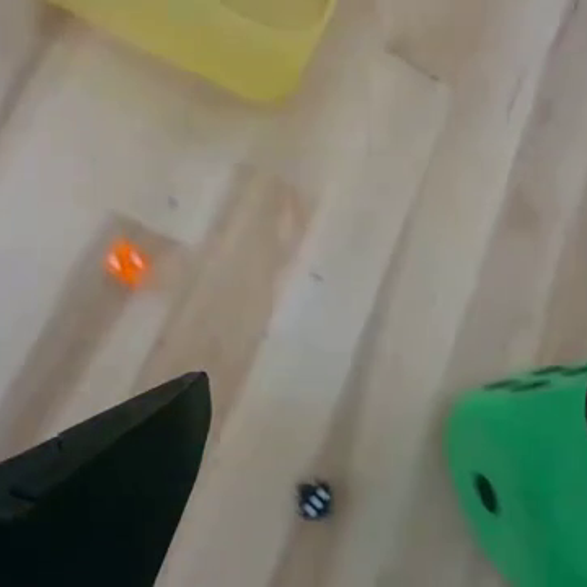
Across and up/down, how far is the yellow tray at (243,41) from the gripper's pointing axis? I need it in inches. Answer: 2.7 in left, 3.4 in up
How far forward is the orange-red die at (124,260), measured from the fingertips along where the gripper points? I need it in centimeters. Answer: 12.4 cm
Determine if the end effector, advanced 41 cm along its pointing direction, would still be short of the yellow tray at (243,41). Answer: No
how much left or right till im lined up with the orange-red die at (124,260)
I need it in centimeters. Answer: 11.1 cm left
